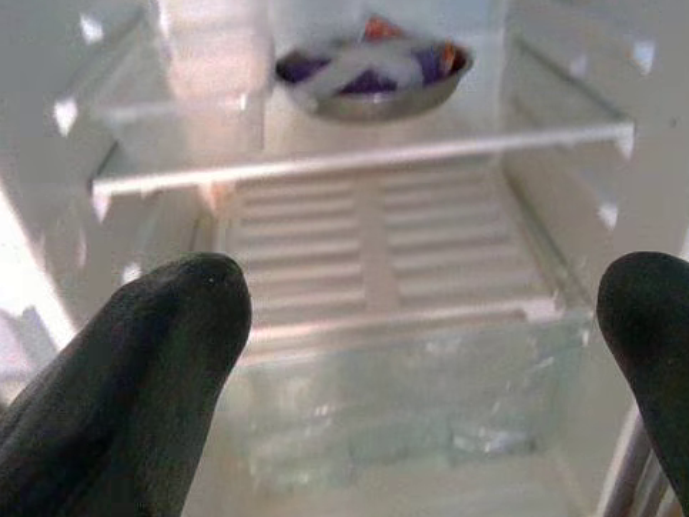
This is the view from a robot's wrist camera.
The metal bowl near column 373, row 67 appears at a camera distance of 0.438 meters.
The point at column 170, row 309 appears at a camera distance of 0.078 meters.
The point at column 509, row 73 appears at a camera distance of 0.582 meters.
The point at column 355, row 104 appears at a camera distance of 0.414 meters.
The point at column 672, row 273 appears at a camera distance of 0.083 meters.
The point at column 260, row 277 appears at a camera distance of 0.534 meters.
